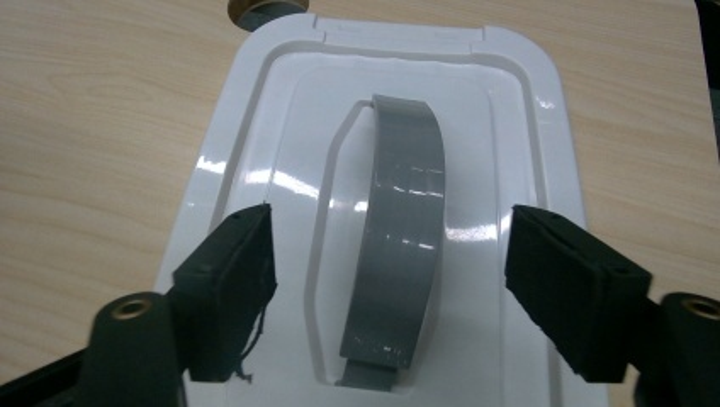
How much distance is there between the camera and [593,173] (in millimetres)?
174

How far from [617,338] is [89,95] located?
24.7 centimetres

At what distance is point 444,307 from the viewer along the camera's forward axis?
0.461ft

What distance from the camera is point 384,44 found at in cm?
19.6

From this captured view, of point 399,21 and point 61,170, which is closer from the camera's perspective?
point 61,170

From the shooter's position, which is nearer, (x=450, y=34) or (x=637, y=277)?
(x=637, y=277)

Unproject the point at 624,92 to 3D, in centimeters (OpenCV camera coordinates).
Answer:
(14.0, -5.9, 19.3)

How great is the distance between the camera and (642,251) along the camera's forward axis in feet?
0.519

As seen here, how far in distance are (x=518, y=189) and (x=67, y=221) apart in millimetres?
205

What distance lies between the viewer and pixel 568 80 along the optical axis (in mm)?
197

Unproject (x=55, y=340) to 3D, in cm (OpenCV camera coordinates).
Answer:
(-12.2, 5.5, 14.7)

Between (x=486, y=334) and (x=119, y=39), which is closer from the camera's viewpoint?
(x=486, y=334)

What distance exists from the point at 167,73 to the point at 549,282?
211mm

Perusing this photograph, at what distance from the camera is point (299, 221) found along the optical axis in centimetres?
15.7

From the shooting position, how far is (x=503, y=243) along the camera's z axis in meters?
0.153

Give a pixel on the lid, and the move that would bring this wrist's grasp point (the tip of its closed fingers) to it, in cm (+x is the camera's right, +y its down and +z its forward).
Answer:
(255, 170), offset (-5.6, -2.2, 5.7)

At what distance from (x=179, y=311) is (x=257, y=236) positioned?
0.94 inches

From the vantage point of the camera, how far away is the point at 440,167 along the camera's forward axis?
0.128 metres
